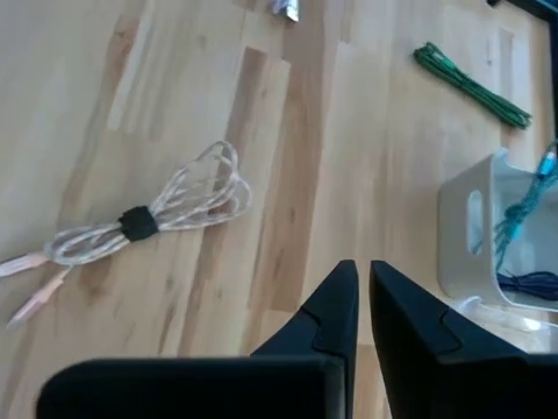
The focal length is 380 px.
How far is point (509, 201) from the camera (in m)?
0.418
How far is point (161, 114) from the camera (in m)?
0.306
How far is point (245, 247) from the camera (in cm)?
31.0
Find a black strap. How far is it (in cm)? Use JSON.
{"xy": [140, 227], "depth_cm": 26.6}
